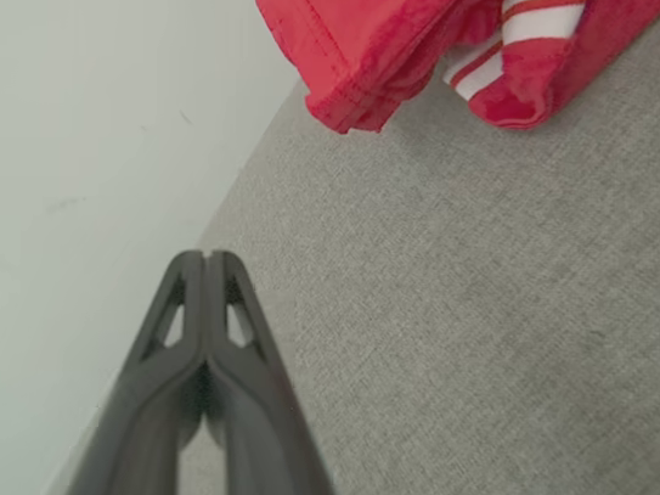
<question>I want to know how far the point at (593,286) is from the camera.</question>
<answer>Approximately 17.4 cm.</answer>
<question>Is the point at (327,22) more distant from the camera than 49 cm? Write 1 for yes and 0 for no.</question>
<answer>0</answer>
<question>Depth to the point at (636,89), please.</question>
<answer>I'd say 18.3 cm.</answer>
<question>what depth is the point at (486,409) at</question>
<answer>18.6 cm or so.</answer>
